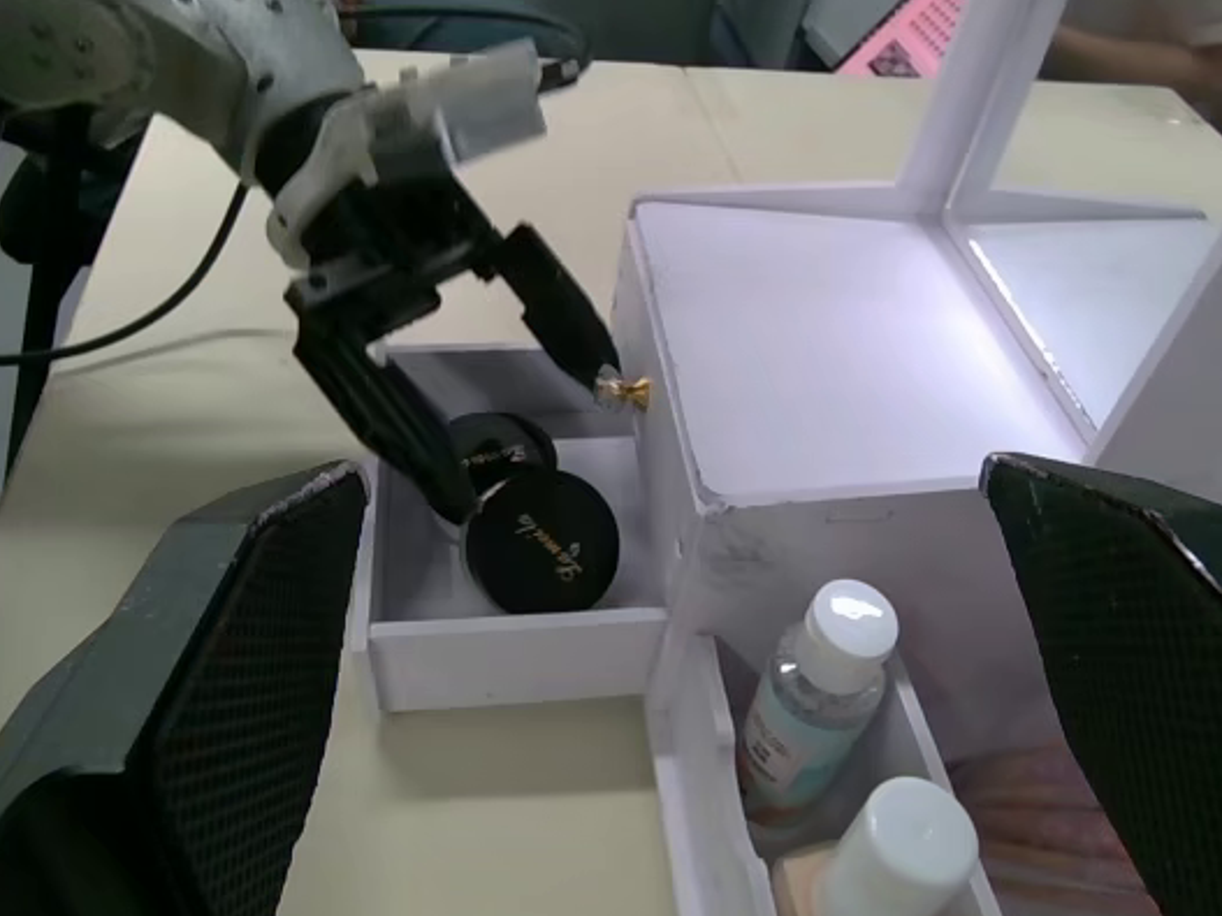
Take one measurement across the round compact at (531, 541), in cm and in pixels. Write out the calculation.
Real size ≈ 5.2 cm
Edge pixels: (464, 541), (617, 541)
Apparent size = 617 - 464 = 153 px
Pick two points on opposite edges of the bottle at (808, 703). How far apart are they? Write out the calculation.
Real size ≈ 2.7 cm
Edge pixels: (764, 678), (859, 732)
Apparent size = √((859 - 764)² + (732 - 678)²) = 109 px
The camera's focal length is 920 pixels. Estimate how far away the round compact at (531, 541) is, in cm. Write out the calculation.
Distance = focal length · real size / apparent size = 920 · 5.2 / 153 = 31.3 cm
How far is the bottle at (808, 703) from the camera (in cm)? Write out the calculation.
Distance = focal length · real size / apparent size = 920 · 2.7 / 109 = 22.8 cm
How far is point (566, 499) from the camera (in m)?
0.310
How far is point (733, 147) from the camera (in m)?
0.648
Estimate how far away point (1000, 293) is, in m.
0.305
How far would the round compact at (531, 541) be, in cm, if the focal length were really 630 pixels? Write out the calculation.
Distance = focal length · real size / apparent size = 630 · 5.2 / 153 = 21.4 cm
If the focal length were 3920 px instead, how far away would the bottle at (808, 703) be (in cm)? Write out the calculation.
Distance = focal length · real size / apparent size = 3920 · 2.7 / 109 = 97.1 cm
